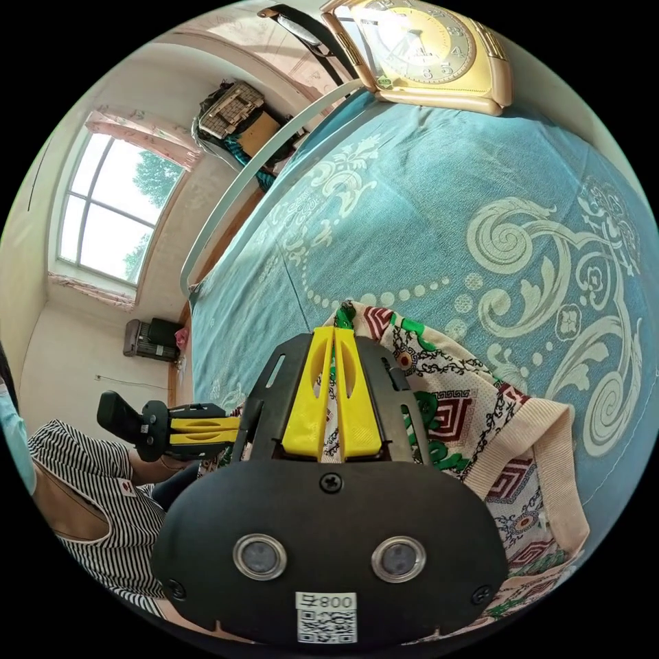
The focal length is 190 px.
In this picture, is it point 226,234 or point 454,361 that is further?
point 226,234

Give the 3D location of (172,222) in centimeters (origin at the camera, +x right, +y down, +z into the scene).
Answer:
(-214.7, -154.8, 184.5)

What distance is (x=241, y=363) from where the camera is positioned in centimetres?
30.7

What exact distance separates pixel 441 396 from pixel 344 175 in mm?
342

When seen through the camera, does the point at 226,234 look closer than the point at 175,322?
Yes

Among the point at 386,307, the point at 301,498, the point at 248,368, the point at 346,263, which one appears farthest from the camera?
the point at 248,368

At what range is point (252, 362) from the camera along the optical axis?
11.34 inches

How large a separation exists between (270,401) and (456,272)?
0.167m

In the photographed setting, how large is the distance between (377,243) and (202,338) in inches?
18.94

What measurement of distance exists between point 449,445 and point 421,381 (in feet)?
0.178

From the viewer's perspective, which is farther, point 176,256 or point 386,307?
point 176,256

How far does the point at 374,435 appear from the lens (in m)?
0.063

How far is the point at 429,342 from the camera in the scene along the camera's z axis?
13.6 centimetres

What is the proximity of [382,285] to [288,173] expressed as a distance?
423 mm

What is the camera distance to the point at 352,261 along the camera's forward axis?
210 millimetres

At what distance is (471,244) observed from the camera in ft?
0.428

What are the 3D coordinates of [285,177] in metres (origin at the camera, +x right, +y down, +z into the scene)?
(-0.107, -0.387, 0.374)

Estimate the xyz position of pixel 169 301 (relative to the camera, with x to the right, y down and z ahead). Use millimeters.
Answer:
(-2870, -608, 2728)

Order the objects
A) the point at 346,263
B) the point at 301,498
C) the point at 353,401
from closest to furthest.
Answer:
the point at 301,498
the point at 353,401
the point at 346,263

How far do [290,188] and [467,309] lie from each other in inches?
16.57

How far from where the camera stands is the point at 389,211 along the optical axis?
0.621 ft

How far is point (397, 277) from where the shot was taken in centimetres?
17.2

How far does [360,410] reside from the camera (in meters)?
0.071
